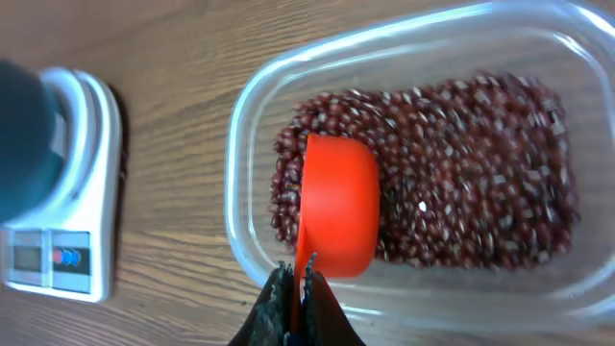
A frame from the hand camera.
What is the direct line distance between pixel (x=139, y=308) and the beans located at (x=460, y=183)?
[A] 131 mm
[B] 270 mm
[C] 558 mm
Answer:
[B]
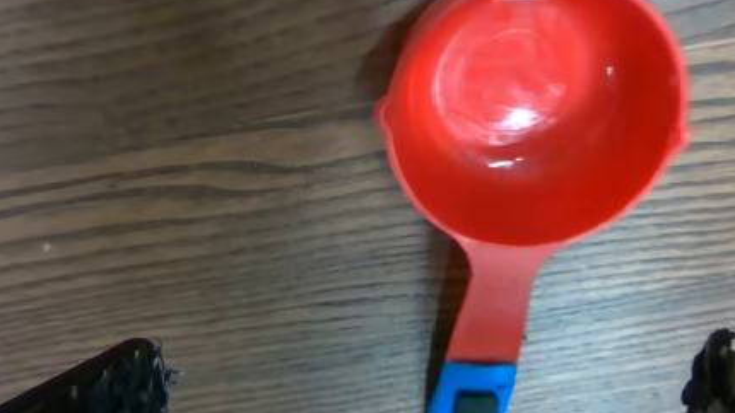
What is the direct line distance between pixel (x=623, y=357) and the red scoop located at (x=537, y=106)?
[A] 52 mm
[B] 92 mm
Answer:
[B]
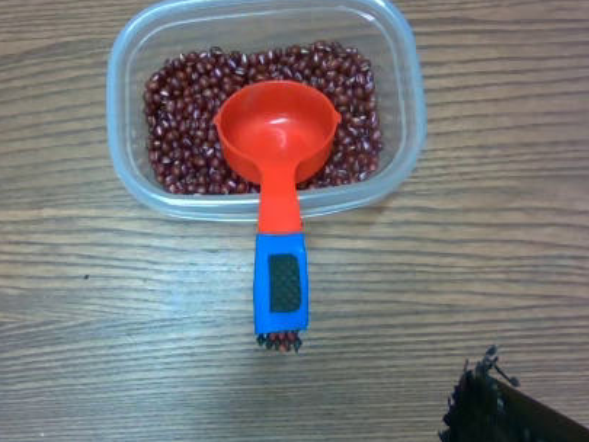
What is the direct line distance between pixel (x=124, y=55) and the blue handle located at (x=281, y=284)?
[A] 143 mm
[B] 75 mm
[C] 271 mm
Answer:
[A]
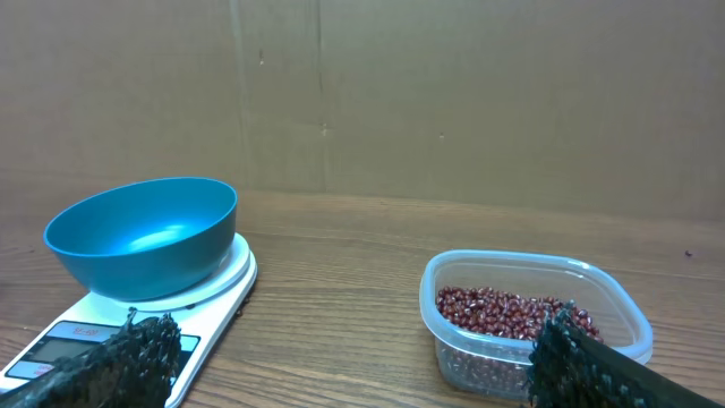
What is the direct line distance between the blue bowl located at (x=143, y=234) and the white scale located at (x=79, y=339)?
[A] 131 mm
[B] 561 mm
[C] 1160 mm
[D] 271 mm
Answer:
[A]
